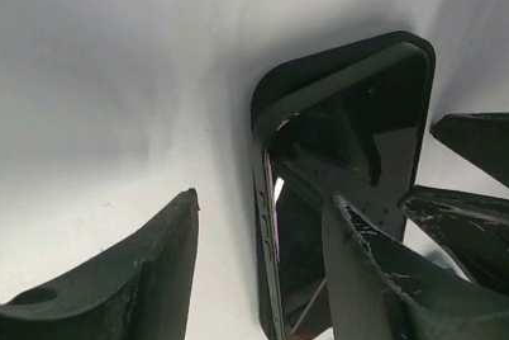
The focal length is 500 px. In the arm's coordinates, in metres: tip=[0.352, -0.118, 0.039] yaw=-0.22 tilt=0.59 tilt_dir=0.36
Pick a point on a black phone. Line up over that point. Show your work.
Black phone: at (339, 113)
Spot straight below the gripper: (215, 152)
Gap right in the picture ~ 0.041 m
Gap up in the picture ~ 0.012 m
Picture right, in the arm's axes = (cos(yaw), sin(yaw)) = (cos(-0.22), sin(-0.22)) = (0.976, -0.218)
Picture up, in the arm's axes = (-sin(yaw), cos(yaw)) = (0.218, 0.976)
Move = gap right * picture right + gap up * picture up = 0.041 * (0.976, -0.218) + 0.012 * (0.218, 0.976) = (0.043, 0.003) m
Goal = tip + move = (0.352, -0.118) + (0.043, 0.003) = (0.395, -0.115) m
Length of the move = sqrt(0.043**2 + 0.003**2) = 0.043 m
Lined up before the move (within 0.02 m)? 0.043 >= 0.02, so no
